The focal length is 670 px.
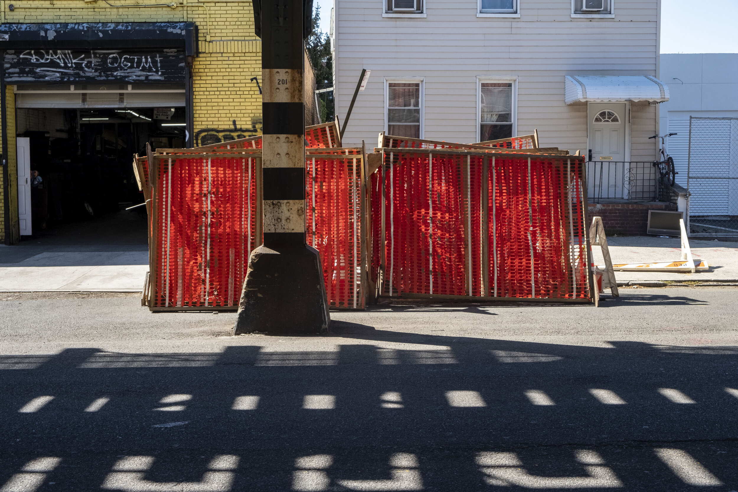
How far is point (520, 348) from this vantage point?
5848 millimetres

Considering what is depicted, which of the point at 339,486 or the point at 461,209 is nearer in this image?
the point at 339,486

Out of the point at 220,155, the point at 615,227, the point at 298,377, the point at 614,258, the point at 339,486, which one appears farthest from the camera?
the point at 615,227

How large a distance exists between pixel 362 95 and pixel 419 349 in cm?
1155

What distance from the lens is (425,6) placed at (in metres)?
16.3

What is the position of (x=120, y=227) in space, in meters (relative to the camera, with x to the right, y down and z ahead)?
(-6.92, -0.51, 18.55)

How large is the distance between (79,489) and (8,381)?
215cm

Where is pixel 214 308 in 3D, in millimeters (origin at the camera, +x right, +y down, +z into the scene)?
(-1831, 737, 7867)

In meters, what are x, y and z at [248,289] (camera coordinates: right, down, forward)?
(-1.17, 0.43, 6.44)

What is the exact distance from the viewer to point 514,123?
1672 cm

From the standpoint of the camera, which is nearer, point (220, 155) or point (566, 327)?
point (566, 327)

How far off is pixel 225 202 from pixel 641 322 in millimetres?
4901

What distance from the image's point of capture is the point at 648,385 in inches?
186

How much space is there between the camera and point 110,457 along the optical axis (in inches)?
140

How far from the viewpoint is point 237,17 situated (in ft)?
47.0

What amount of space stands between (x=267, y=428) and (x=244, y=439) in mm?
203

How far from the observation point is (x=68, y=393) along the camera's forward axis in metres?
4.61

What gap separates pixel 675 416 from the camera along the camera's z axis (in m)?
4.09

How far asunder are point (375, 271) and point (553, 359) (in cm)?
345

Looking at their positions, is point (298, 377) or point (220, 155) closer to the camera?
point (298, 377)

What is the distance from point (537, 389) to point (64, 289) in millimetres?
7564

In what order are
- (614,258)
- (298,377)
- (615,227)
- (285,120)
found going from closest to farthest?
(298,377)
(285,120)
(614,258)
(615,227)

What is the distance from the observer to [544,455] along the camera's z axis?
3562 millimetres
